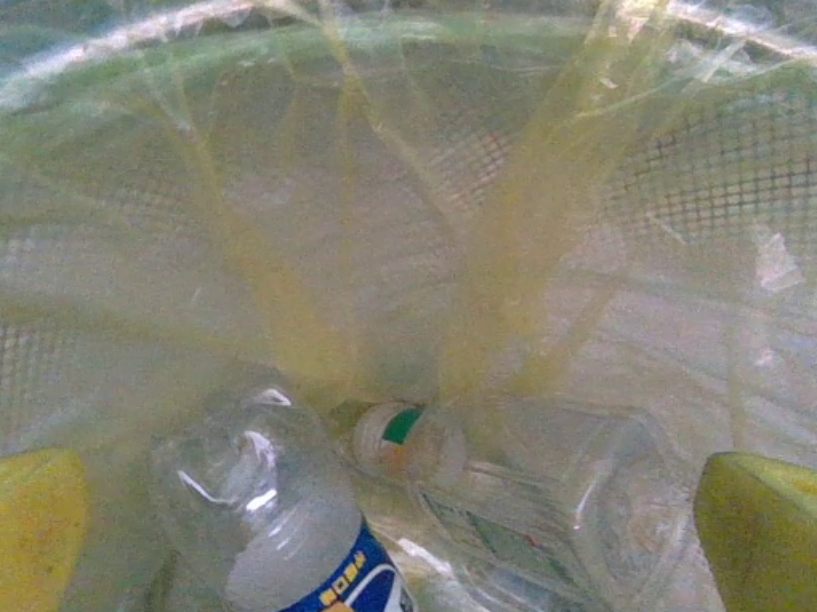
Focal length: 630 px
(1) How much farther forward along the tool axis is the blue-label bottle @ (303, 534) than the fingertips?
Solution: 0.075 meters.
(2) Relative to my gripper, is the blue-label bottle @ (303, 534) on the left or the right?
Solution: Left.
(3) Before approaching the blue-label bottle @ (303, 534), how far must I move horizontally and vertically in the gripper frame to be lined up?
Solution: Left 0.029 meters, down 0.105 meters.
